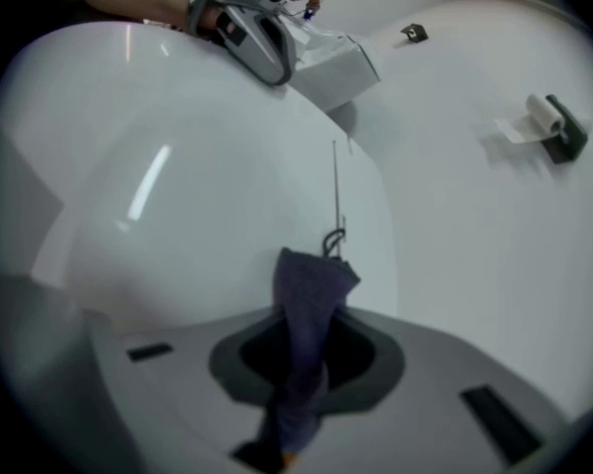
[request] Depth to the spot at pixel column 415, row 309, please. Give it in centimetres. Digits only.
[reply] 30.9
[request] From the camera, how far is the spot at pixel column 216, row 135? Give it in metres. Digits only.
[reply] 0.090
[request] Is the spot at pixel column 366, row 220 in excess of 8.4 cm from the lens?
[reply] Yes.
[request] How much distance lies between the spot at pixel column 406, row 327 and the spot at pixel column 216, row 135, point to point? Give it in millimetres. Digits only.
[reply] 167
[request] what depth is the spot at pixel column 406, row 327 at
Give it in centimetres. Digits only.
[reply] 6.1
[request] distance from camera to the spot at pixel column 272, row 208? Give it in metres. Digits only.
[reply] 0.113
